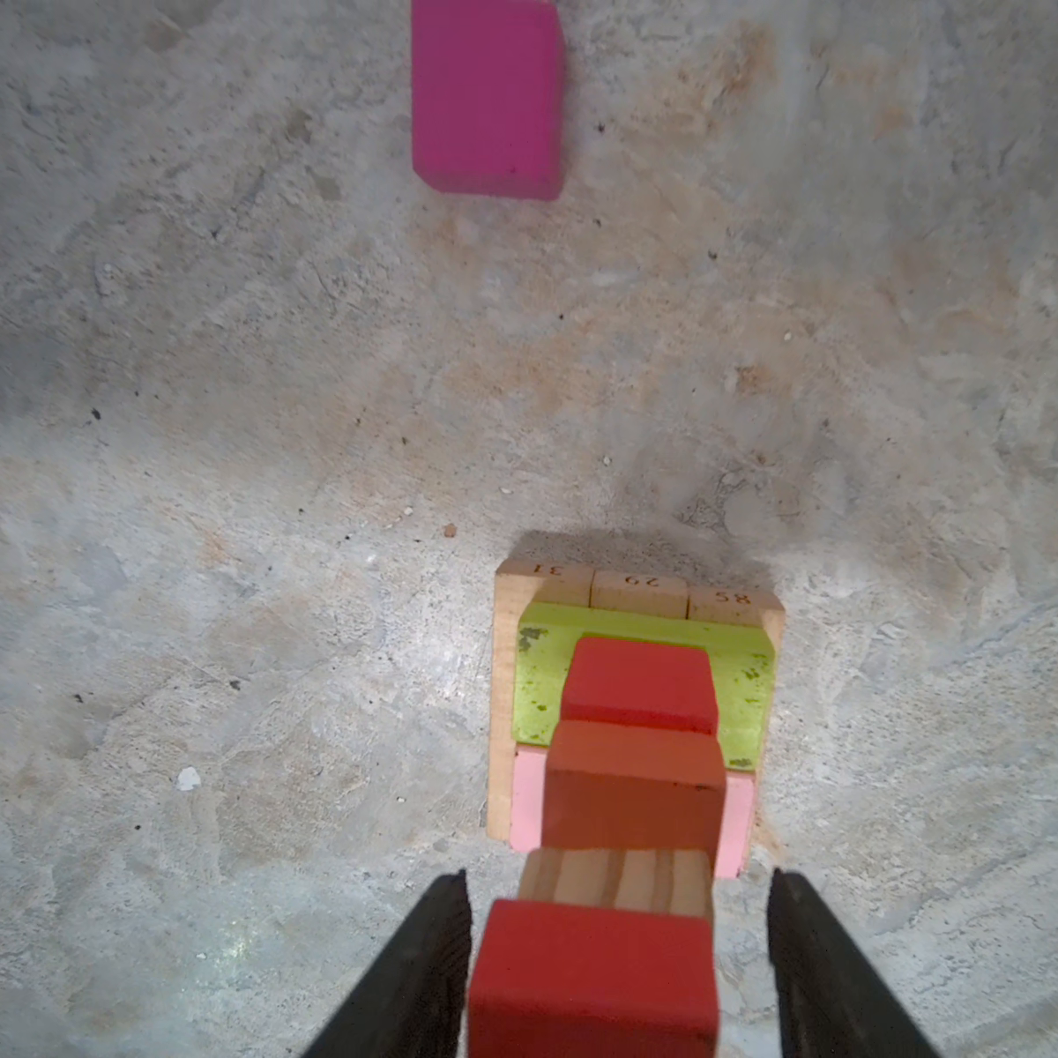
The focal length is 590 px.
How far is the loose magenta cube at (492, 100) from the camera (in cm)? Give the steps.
Real size ≈ 3.2 cm
Opposite edges: (412, 100), (563, 100)
Size in pixels = 563 − 412 = 151 px
Depth = focal length × real size / size in pixels = 590 × 3.2 / 151 = 12.5 cm
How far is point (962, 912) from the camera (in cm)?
18.6
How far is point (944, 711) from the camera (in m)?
0.169
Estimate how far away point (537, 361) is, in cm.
15.1
